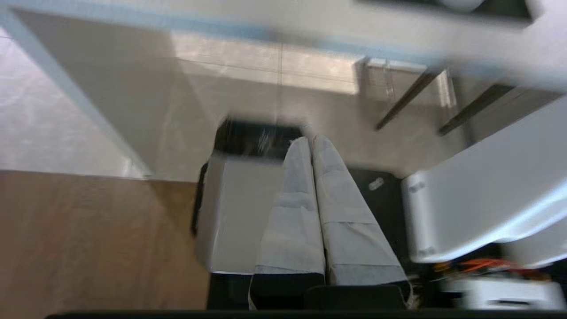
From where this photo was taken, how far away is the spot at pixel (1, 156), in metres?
1.089
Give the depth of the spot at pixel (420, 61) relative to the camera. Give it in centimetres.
49.3
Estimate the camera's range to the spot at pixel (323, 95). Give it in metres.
1.499
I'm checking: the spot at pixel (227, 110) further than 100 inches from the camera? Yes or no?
no
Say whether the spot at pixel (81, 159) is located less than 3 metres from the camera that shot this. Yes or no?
yes
